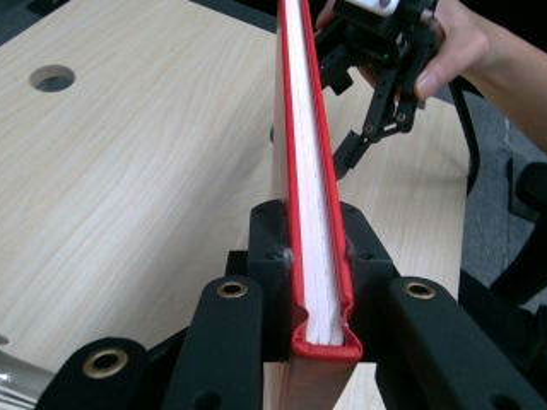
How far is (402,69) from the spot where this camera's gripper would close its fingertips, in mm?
194

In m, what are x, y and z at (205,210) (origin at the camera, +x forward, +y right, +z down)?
(0.380, -0.069, 0.006)

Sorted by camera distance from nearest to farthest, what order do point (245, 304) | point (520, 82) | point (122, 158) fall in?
1. point (245, 304)
2. point (520, 82)
3. point (122, 158)

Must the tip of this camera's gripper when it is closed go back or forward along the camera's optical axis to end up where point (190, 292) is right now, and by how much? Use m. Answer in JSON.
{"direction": "forward", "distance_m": 0.218}

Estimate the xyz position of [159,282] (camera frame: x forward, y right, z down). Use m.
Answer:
(0.331, -0.102, 0.070)

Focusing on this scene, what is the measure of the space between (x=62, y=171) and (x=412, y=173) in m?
0.40

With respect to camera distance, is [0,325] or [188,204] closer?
[0,325]

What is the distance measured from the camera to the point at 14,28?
4.740 feet

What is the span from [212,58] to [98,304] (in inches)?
13.99

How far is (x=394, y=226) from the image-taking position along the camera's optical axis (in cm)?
41.0

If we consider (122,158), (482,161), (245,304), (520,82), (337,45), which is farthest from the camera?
(482,161)

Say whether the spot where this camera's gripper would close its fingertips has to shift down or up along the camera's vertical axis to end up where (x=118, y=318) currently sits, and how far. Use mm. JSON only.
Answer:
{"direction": "down", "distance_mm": 88}

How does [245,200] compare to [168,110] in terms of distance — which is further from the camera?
[168,110]

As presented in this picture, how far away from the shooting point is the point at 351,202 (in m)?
0.42

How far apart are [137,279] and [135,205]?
78 mm

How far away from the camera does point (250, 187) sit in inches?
15.98

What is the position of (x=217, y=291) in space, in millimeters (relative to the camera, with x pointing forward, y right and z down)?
(71, -11, 16)

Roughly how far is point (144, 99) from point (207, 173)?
0.434 feet

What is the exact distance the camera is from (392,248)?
0.39m

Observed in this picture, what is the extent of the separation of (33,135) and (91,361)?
1.365 feet

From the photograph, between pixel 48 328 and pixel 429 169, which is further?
pixel 429 169

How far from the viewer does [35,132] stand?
39.3 cm

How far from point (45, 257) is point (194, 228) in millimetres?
132

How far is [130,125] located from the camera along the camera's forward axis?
422 millimetres

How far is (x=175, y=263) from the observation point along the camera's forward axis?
34.3 centimetres

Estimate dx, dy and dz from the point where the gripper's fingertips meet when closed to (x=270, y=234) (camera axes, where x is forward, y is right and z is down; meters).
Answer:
(-0.025, -0.009, 0.000)

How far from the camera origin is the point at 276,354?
80mm
